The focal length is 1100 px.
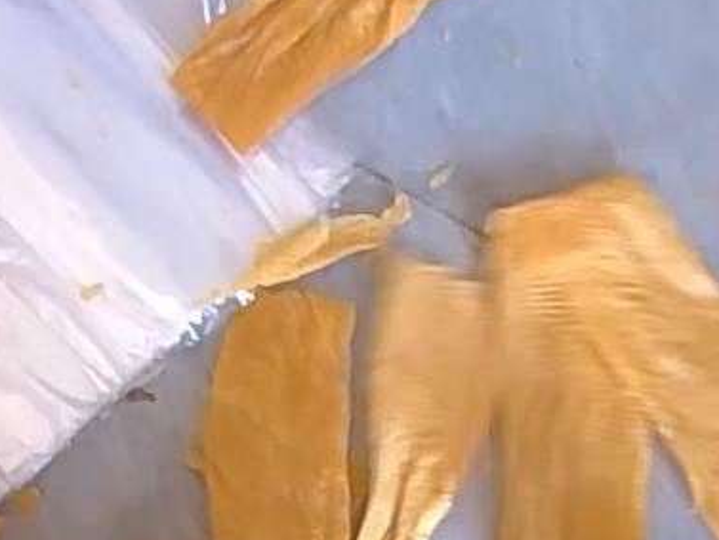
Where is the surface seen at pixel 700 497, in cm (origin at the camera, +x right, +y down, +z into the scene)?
(18.4, 12.8, 65.9)

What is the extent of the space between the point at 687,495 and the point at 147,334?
1.034 feet

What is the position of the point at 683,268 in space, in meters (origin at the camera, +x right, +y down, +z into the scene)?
(0.174, 0.000, 0.666)

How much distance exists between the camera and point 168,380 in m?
0.63

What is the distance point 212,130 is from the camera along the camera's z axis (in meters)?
0.65

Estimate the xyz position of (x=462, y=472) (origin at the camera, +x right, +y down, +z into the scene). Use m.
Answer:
(0.054, 0.116, 0.644)

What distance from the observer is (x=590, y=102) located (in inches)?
27.47

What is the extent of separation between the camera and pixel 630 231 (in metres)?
0.66

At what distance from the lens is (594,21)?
708mm

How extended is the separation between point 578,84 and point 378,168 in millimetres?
130

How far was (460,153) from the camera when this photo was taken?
26.86 inches

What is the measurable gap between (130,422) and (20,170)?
161 millimetres

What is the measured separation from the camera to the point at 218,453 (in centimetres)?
61.8

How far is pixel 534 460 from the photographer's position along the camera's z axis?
65.0cm

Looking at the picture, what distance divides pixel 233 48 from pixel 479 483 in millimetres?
290

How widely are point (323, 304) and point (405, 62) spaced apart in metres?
0.16

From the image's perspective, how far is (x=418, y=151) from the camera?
677 mm
